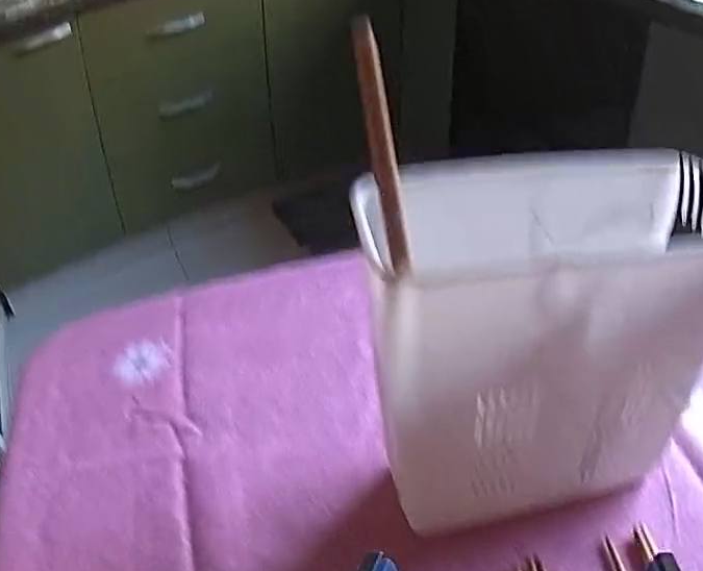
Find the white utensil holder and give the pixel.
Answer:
[546,377]

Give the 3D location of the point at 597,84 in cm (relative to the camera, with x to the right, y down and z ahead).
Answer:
(45.2, -40.9, 115.0)

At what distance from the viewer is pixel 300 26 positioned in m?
1.660

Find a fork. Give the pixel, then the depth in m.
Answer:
(697, 195), 0.242 m

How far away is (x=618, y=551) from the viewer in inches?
10.67

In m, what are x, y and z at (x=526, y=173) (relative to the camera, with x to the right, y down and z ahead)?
(0.067, -0.046, 0.245)

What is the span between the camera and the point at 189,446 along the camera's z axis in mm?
354

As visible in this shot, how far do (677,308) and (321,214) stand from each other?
1723 millimetres

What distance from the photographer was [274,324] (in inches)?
16.86

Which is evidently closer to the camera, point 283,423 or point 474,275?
point 474,275

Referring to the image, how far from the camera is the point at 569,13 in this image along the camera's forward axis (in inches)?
45.26

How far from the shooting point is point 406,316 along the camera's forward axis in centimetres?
20.4

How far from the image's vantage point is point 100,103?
153.4cm

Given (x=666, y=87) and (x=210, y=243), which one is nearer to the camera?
(x=666, y=87)

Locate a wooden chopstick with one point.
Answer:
(379,138)

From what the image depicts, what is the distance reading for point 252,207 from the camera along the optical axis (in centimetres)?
193.8

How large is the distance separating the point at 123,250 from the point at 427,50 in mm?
1010

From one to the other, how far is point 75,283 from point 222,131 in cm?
59.6

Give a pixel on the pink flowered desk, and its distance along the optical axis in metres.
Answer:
(192, 481), 0.334 metres

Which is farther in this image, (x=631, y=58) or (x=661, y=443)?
(x=631, y=58)
